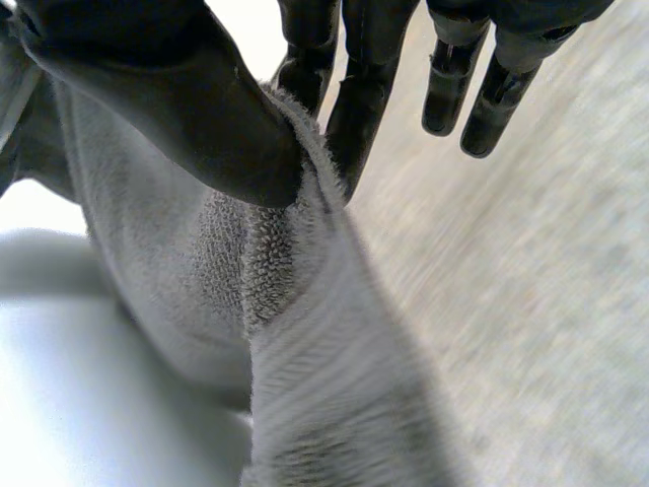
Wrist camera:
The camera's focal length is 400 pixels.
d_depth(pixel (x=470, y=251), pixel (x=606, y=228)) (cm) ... 9.3
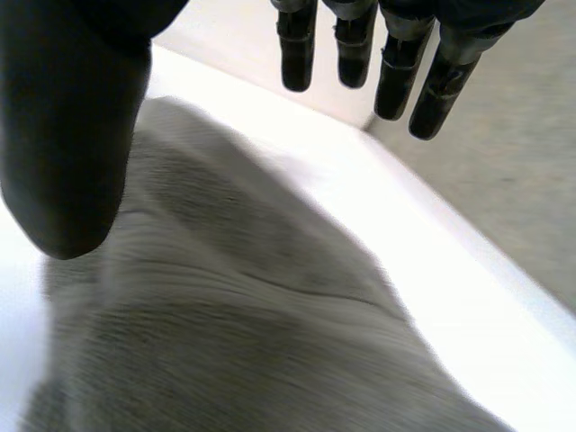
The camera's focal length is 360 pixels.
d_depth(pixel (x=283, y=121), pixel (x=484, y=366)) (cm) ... 29.5
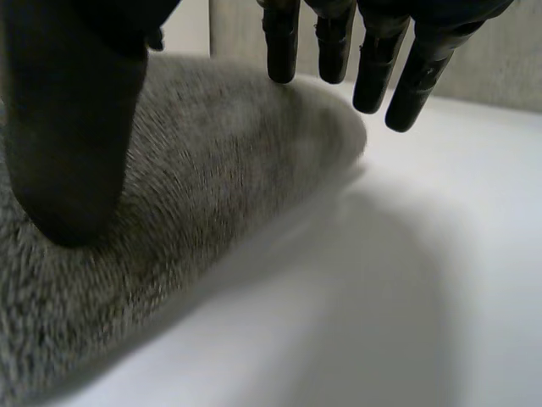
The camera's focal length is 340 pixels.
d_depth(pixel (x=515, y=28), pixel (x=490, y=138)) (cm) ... 10.2
